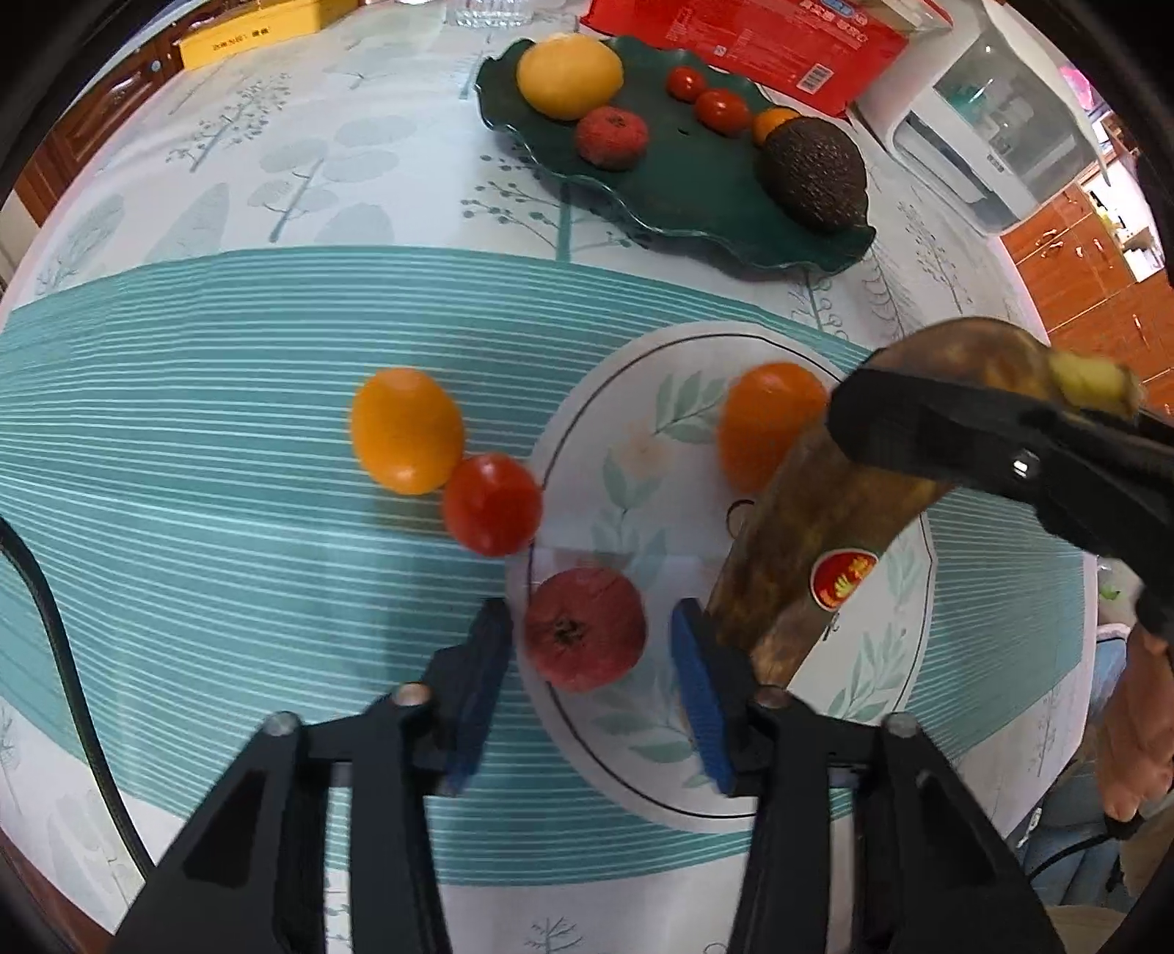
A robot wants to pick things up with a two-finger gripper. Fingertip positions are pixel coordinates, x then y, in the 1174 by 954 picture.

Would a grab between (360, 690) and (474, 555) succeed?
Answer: No

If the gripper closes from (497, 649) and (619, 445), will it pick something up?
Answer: No

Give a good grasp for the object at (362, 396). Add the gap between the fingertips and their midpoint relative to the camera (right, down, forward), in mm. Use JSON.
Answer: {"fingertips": [[378, 540], [504, 417]], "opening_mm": 53, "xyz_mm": [-42, -6, 128]}

